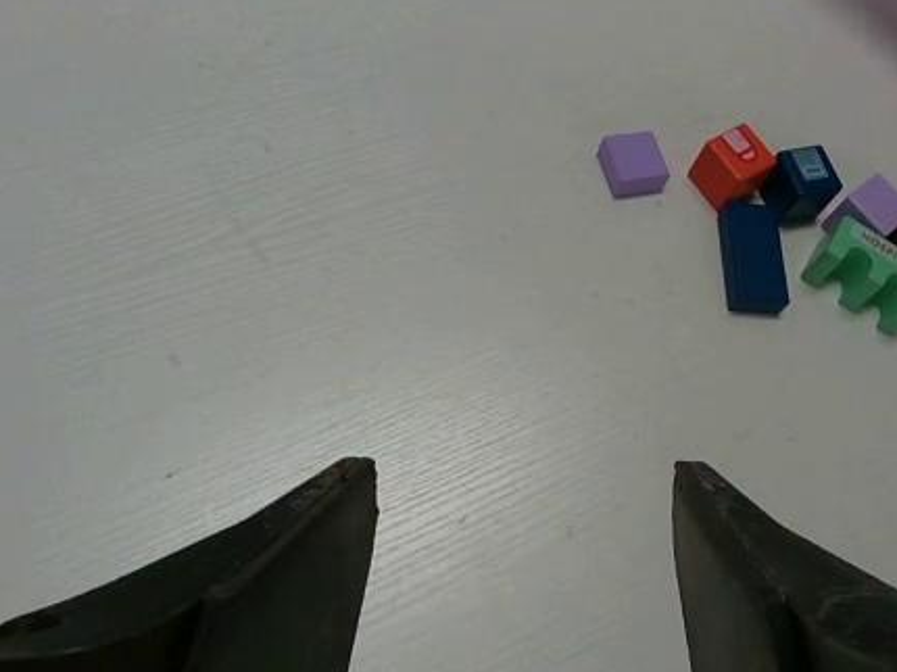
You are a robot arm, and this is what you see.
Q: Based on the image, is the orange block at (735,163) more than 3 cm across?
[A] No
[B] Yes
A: [B] Yes
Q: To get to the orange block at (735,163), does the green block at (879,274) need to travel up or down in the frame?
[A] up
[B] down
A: [A] up
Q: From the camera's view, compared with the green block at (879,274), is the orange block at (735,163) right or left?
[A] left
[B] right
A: [A] left
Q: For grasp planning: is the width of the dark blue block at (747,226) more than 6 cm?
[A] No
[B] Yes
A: [A] No
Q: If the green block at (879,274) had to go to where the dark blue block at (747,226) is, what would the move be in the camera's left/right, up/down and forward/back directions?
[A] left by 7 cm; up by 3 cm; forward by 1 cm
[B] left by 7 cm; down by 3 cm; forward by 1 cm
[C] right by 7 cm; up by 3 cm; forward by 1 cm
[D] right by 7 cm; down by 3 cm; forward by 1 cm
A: [A] left by 7 cm; up by 3 cm; forward by 1 cm
